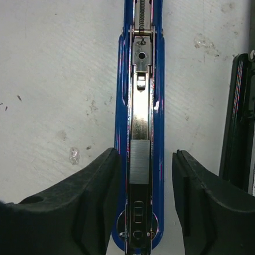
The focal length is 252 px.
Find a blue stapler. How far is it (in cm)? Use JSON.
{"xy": [142, 100], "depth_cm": 15.2}
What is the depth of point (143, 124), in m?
0.152
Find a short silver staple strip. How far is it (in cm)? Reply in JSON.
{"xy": [140, 159], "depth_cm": 15.0}
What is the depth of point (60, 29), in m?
0.177
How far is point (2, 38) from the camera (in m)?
0.175
